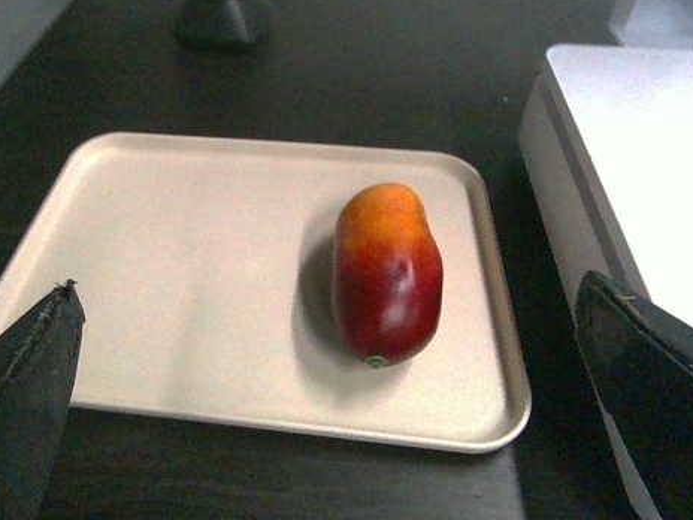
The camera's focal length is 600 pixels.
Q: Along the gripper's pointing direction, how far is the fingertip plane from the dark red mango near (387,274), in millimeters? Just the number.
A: 162
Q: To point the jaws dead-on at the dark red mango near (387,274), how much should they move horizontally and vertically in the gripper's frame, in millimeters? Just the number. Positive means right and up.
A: (52, -129)
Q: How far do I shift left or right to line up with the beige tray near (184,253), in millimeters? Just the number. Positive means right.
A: -64
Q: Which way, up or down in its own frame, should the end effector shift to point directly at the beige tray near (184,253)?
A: down
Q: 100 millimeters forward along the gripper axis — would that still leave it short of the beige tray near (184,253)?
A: Yes
